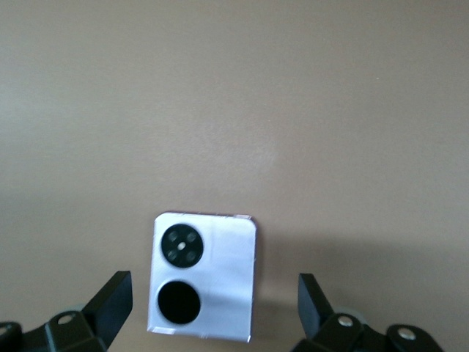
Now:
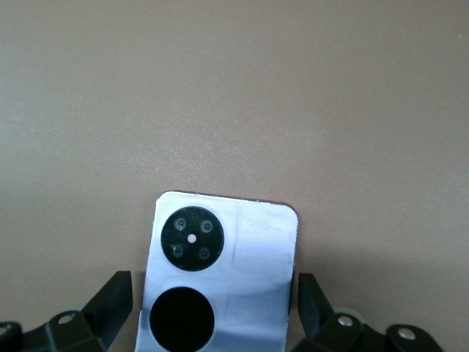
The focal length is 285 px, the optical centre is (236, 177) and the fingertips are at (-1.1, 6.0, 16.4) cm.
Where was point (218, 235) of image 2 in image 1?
[199, 242]
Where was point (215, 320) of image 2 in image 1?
[200, 302]
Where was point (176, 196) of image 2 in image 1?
[169, 216]
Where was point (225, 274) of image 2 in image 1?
[206, 269]
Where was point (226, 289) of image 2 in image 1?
[207, 280]
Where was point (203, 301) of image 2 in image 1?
[191, 289]
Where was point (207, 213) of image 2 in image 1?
[191, 228]
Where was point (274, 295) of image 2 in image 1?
[243, 282]
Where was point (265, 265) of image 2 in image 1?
[234, 262]
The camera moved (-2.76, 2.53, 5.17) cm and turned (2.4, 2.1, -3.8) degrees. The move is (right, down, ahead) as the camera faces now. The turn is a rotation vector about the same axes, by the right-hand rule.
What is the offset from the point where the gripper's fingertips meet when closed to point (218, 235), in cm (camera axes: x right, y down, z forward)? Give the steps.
Match in image 1: (199, 242)
Lens distortion: small
With the camera's turn undone = (199, 242) rotated by (-2.4, -2.1, 3.8) degrees = (183, 252)
Parallax in x = 183 - 218 = -35 px
Pixels from centre = 183 - 236 = -53 px
Depth = (focal length · move right - pixels from centre · move ahead) / parallax = (285 · (-2.76) - (-53) · 5.17) / (-35) = (-786.6 - (-274.01)) / (-35) = -512.59 / (-35) = 14.6 cm
Right of the camera = (x - centre x) · depth / focal length = (218 - 236) · 14.6 / 285 = -0.9 cm
Down from the camera = (y - centre y) · depth / focal length = (235 - 177) · 14.6 / 285 = 3.0 cm
From the fingertips = (right, down, depth) - fingertips = (-0.9, 3.0, 14.6) - (-1.1, 6.0, 16.4) = (0.2, -3.0, -1.8) cm
Would the fingertips close on that exact spot? no
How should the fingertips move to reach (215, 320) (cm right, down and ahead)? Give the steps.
Match in image 1: (200, 302)
Lens distortion: small
With the camera's turn undone = (200, 302) rotated by (-2.4, -2.1, 3.8) degrees = (180, 314)
Parallax in x = 180 - 215 = -35 px
Pixels from centre = 180 - 236 = -56 px
Depth = (focal length · move right - pixels from centre · move ahead) / parallax = (285 · (-2.76) - (-56) · 5.17) / (-35) = (-786.6 - (-289.52)) / (-35) = -497.08 / (-35) = 14.2 cm
Right of the camera = (x - centre x) · depth / focal length = (215 - 236) · 14.2 / 285 = -1.0 cm
Down from the camera = (y - centre y) · depth / focal length = (320 - 177) · 14.2 / 285 = 7.1 cm
From the fingertips = (right, down, depth) - fingertips = (-1.0, 7.1, 14.2) - (-1.1, 6.0, 16.4) = (0.1, 1.1, -2.2) cm
Would the fingertips close on that exact spot? yes
